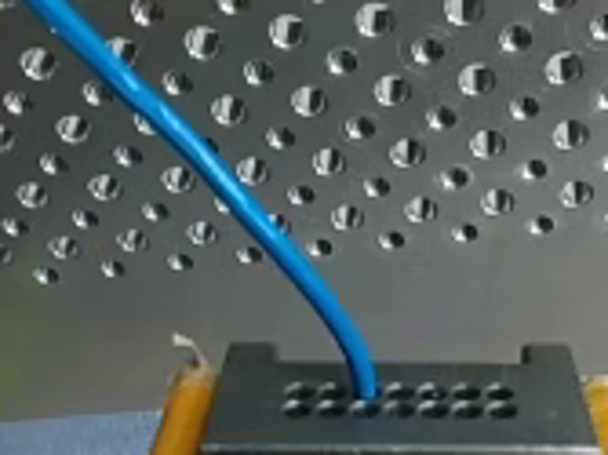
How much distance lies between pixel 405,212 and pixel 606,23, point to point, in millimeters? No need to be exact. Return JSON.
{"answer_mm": 73}

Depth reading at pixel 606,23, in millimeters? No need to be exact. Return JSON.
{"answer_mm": 242}

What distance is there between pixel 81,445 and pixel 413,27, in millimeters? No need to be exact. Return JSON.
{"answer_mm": 370}

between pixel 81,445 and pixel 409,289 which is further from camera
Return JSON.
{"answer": "pixel 81,445"}

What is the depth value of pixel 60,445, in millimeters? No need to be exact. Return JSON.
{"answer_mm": 552}

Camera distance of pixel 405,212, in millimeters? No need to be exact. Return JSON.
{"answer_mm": 286}

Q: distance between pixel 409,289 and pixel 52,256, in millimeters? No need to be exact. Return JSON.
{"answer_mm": 100}

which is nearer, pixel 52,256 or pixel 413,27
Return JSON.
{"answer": "pixel 413,27"}

